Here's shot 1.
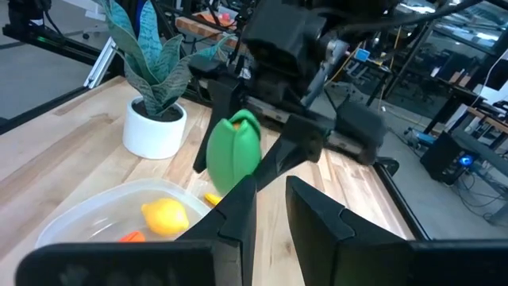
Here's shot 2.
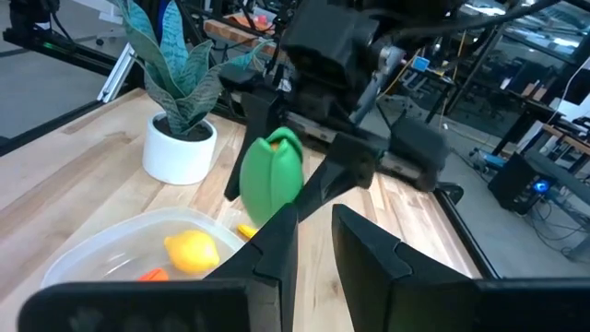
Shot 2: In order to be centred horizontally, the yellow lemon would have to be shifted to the right.
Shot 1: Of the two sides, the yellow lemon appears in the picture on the left.
